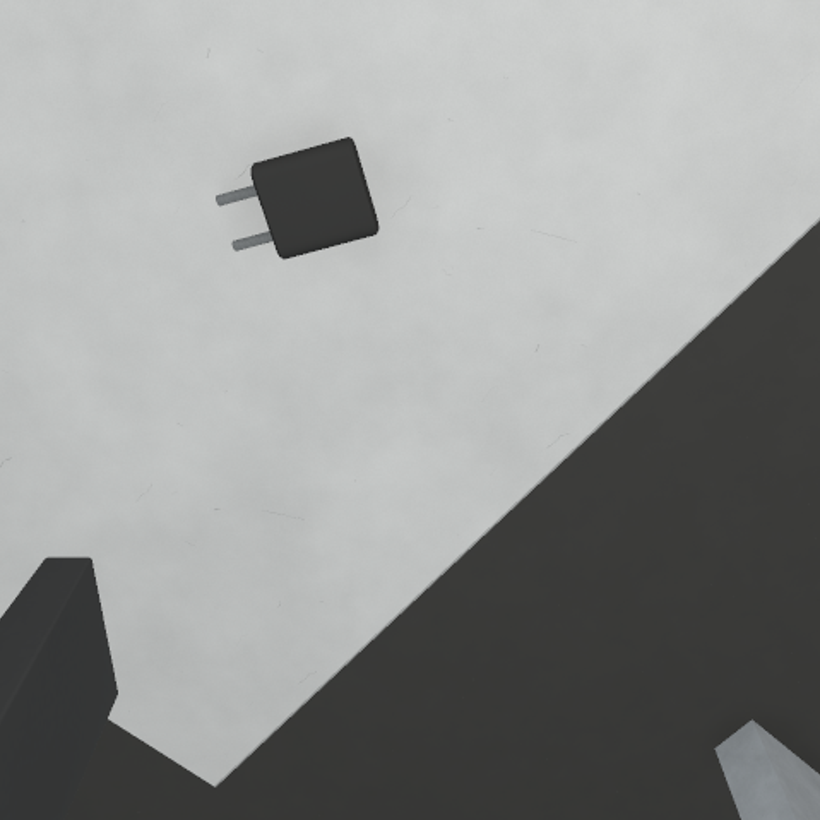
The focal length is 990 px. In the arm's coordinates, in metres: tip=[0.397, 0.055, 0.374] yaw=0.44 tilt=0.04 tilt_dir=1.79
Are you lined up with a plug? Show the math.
Plug: at (310, 199)
Where the gripper would land: (460, 180)
Offset right in the image ≈ -0.059 m
Offset up in the image ≈ -0.003 m
Image right, in the arm's axes = (cos(yaw), sin(yaw)) = (cos(0.44), sin(0.44)) = (0.905, 0.426)
Image up, in the arm's axes = (-sin(yaw), cos(yaw)) = (-0.426, 0.905)
Move = offset right * image right + offset up * image up = -0.059 * (0.905, 0.426) + (-0.003) * (-0.426, 0.905) = (-0.052, -0.028) m
New position = tip + move = (0.397, 0.055) + (-0.052, -0.028) = (0.345, 0.027) m
Distance to move = sqrt((-0.052)^2 + (-0.028)^2) = 0.059 m
Lined up (within 0.02 m)? 0.059 >= 0.02, so no
